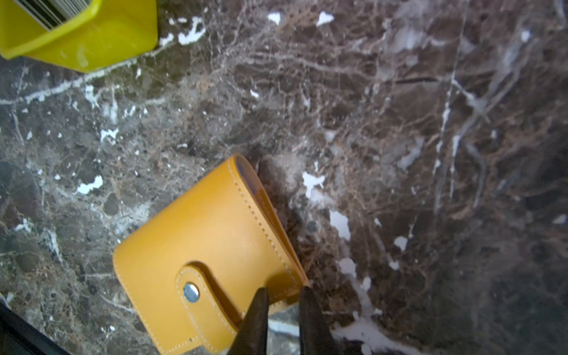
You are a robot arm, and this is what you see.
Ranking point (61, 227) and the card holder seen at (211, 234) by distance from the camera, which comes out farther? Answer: point (61, 227)
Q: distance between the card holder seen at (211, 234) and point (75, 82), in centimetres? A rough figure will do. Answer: 18cm
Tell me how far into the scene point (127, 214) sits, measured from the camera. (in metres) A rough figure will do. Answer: 0.15m
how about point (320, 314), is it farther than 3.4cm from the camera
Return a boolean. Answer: true
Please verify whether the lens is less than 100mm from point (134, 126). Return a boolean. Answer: false
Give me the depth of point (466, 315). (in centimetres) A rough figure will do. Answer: 9cm
